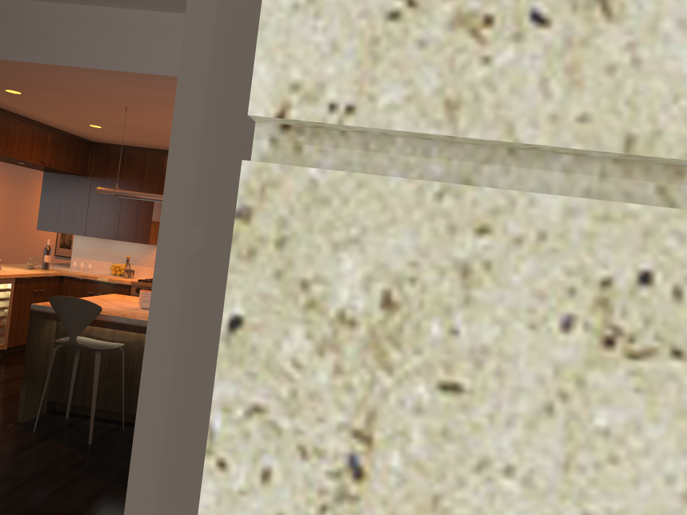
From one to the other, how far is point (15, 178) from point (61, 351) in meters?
8.53

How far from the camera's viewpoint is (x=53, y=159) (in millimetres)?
6853

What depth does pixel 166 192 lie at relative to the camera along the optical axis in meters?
0.34

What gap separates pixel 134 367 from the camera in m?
4.74

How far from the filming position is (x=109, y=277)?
7.38m

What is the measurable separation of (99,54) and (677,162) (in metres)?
4.24

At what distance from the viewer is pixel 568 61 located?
0.77 ft

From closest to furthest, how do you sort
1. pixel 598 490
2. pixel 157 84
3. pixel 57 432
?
pixel 598 490
pixel 157 84
pixel 57 432

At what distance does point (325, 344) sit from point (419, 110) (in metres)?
0.10

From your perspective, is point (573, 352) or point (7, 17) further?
point (7, 17)

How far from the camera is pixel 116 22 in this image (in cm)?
388

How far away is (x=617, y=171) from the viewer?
0.81 ft

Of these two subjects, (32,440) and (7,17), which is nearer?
(7,17)

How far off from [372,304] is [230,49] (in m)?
0.18

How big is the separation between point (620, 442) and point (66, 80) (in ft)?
15.9

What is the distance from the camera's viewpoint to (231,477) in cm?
25

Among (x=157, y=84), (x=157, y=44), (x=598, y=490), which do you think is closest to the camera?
(x=598, y=490)

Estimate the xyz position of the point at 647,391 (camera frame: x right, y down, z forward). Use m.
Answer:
(0.12, 0.05, 0.23)

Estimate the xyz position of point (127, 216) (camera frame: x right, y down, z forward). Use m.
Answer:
(-2.75, -0.52, 7.56)

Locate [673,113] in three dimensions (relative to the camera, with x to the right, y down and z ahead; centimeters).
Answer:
(13, -6, 23)

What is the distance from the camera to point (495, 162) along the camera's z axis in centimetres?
25

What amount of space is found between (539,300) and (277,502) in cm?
14

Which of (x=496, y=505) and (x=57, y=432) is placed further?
(x=57, y=432)
